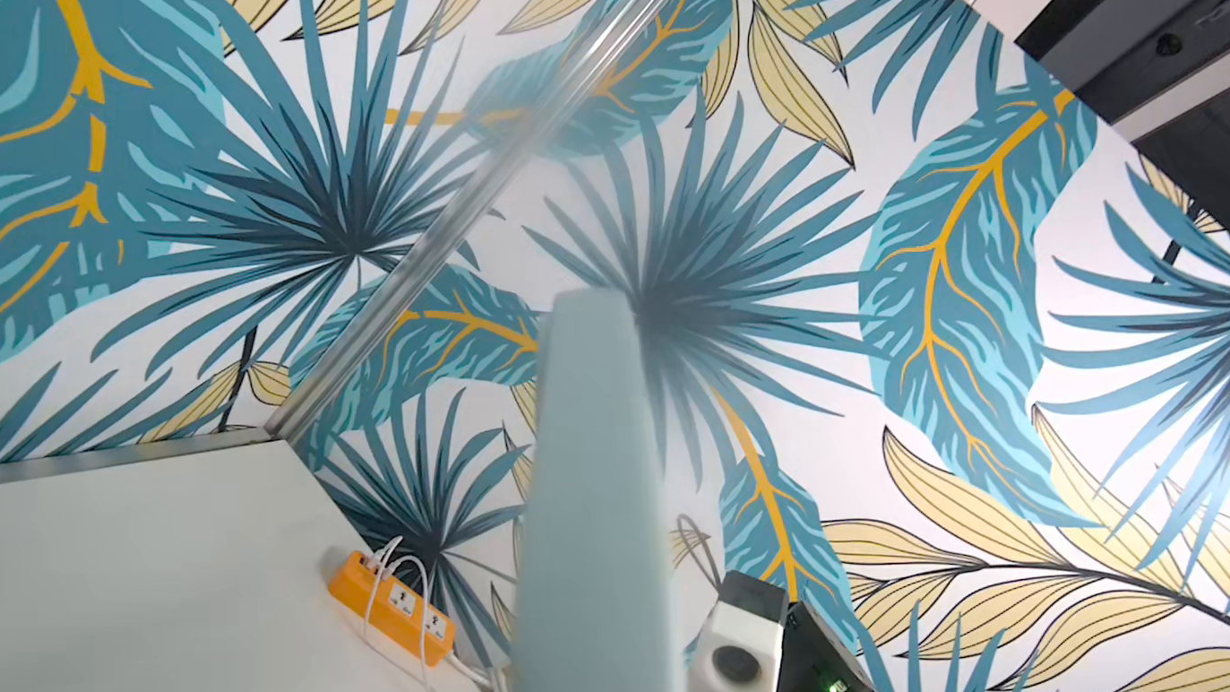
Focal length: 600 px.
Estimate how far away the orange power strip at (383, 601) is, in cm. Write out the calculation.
True span ≈ 16.0 cm
Edges: (340, 569), (450, 651)
Span in the image = sqrt((450 - 340)^2 + (651 - 569)^2) = 137 px
Depth = focal length * true span / span in the image = 600 * 16.0 / 137 = 70.1 cm
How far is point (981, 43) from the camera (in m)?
0.67
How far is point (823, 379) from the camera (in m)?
0.71
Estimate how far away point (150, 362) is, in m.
0.58
